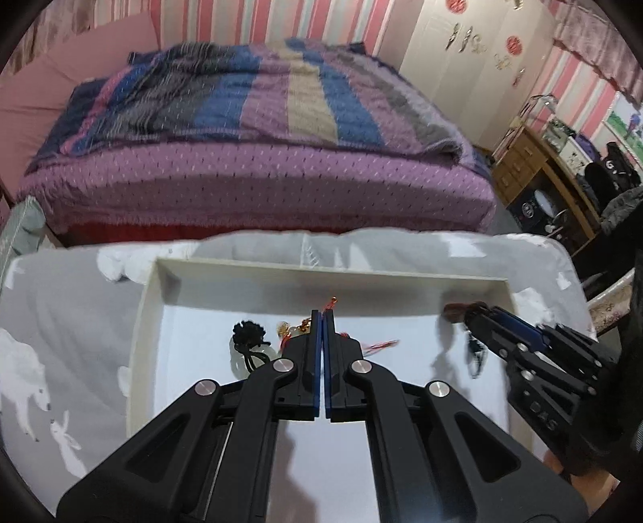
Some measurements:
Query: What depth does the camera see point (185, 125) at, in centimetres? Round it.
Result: 64 centimetres
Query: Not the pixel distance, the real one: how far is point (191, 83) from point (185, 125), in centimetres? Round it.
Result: 44 centimetres
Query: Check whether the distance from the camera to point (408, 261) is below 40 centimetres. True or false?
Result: true
